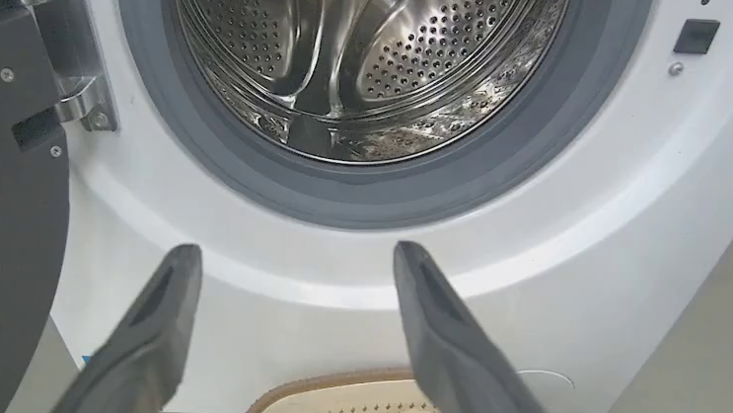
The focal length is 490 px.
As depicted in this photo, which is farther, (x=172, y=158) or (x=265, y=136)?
(x=265, y=136)

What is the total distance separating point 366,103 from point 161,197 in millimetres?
198

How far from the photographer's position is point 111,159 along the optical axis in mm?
363

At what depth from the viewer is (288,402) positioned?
0.46 meters

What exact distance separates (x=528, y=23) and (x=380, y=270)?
23.5 centimetres

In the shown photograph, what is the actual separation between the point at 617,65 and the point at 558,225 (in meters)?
0.14

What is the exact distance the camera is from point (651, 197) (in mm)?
387

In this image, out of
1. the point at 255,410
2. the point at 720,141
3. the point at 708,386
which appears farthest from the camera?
the point at 708,386

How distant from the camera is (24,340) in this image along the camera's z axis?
0.981 ft

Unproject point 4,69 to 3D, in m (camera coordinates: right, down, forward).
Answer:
(-0.203, -0.077, 0.247)

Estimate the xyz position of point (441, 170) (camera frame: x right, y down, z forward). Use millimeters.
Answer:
(62, -31, 428)

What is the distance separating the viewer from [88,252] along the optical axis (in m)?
0.39

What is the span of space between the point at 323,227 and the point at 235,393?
25.1cm

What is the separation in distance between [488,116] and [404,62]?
0.09 metres

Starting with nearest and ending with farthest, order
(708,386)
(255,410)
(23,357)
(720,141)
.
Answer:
(23,357), (720,141), (255,410), (708,386)

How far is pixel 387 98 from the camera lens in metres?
0.44

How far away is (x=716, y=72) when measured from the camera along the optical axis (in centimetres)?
34.8

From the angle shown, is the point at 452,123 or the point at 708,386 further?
the point at 708,386

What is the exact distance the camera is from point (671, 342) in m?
0.74

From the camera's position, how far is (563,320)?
46.7 centimetres

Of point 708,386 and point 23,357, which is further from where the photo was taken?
point 708,386

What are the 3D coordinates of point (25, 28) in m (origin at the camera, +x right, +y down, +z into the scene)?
(-0.195, -0.102, 0.254)

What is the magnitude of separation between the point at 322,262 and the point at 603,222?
9.28 inches
